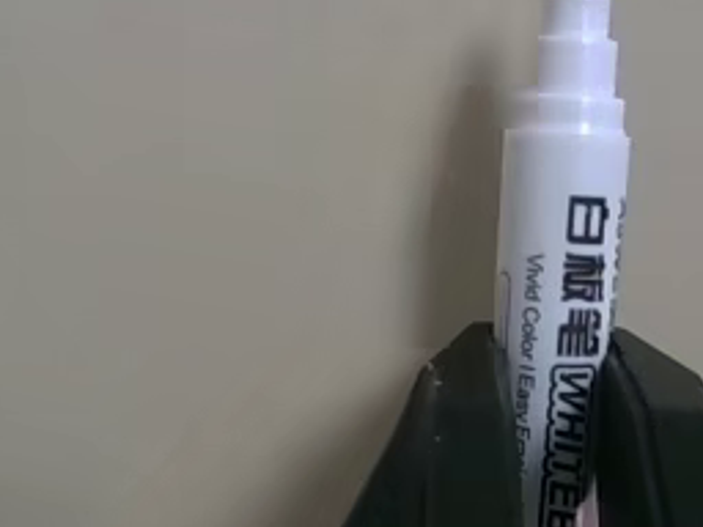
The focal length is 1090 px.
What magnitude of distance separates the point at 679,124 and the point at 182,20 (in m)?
0.065

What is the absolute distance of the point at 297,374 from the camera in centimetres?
14.3

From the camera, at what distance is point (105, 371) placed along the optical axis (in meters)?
0.144

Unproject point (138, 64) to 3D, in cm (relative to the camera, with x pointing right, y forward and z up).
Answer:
(-2.6, 14.0, 2.5)

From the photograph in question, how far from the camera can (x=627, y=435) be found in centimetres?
10.2

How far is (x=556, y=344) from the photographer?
11.4 centimetres

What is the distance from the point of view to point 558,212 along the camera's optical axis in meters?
0.112

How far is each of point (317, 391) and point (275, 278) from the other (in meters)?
0.016

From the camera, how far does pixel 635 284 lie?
5.60 inches

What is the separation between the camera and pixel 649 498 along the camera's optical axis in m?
0.091

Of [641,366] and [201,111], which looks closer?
[641,366]

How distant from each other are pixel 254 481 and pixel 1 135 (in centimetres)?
5.5

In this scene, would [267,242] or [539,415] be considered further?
[267,242]

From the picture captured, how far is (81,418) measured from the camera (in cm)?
14.4

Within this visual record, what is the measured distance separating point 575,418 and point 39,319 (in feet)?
0.232

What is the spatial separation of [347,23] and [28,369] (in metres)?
0.061

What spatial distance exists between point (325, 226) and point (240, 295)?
0.047 ft

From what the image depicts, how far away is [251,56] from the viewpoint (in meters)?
0.140

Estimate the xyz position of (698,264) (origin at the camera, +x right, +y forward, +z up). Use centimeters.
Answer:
(4.7, 14.2, 0.0)

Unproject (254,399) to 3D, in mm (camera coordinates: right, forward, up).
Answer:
(-13, 144, -18)

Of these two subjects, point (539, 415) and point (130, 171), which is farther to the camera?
point (130, 171)
